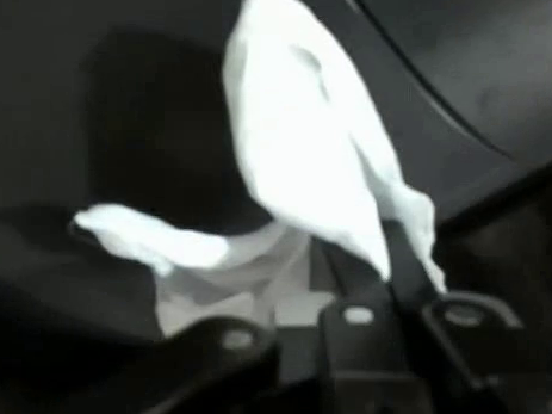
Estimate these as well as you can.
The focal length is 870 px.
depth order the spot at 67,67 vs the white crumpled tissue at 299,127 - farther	The spot at 67,67.
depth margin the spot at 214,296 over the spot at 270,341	0.046 metres.
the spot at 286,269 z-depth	0.159 metres.
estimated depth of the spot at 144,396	0.107 metres.
